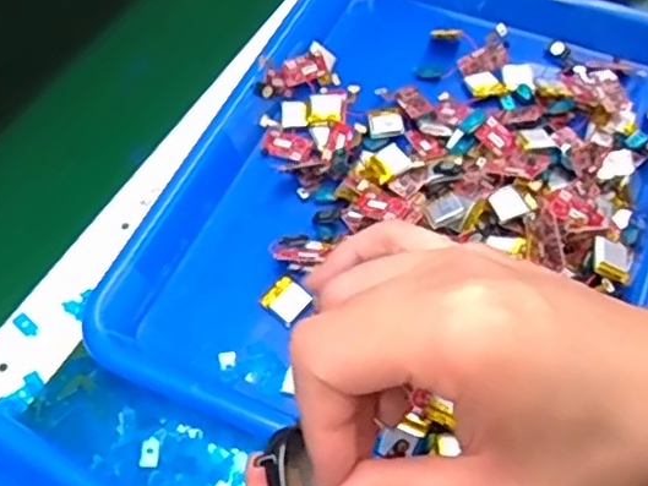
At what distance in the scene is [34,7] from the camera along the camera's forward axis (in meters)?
1.311

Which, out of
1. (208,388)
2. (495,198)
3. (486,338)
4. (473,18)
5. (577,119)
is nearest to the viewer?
(486,338)

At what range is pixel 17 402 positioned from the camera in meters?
0.355

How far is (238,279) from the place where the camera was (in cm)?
39.1

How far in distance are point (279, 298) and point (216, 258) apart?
0.051 m

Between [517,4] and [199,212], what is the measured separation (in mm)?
243

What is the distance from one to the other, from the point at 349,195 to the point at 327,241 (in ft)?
0.091

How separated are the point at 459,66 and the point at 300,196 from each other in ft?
0.445

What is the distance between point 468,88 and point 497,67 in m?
0.025

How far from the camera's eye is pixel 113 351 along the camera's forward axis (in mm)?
339

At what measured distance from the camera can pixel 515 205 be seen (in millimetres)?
367

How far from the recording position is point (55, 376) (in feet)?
1.190

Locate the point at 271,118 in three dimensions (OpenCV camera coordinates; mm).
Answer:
(-31, -73, 436)

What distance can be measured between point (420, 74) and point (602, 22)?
0.375ft

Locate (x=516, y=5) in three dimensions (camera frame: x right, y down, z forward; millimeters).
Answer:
(122, -150, 471)

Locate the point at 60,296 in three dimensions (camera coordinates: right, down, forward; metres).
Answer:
(-0.140, 0.029, 0.388)

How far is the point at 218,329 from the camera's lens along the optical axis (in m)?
0.371

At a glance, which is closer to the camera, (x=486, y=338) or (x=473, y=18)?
(x=486, y=338)

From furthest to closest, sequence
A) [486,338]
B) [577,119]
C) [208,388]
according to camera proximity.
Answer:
[577,119]
[208,388]
[486,338]

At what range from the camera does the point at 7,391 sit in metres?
0.358

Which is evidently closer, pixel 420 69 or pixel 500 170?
pixel 500 170

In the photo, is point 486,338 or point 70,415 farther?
point 70,415

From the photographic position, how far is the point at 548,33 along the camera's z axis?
47.0cm
